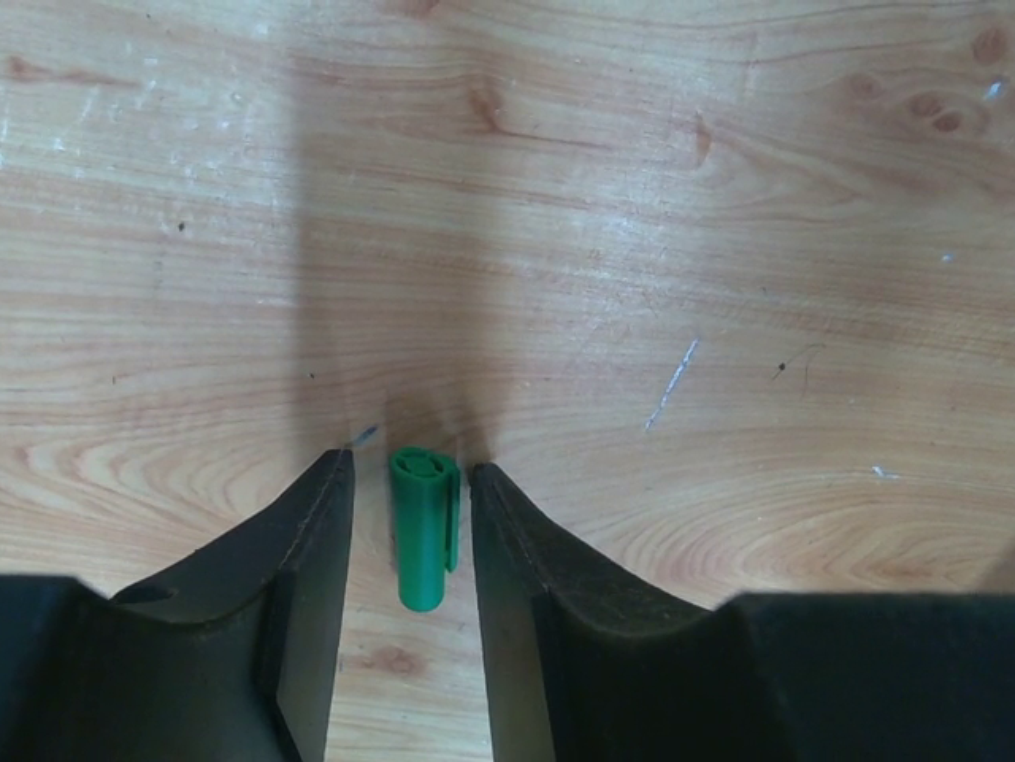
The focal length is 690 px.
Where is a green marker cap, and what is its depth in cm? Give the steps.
Position in the image: (427, 475)
Opposite edges: (395, 530), (457, 530)
Span in the image = 457 − 395 = 62 px
Physical span ≈ 1.4 cm
Distance = focal length × physical span ÷ span in the image = 690 × 1.4 ÷ 62 = 15.6 cm
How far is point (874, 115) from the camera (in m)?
0.111
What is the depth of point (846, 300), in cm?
12.8
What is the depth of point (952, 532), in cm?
15.7
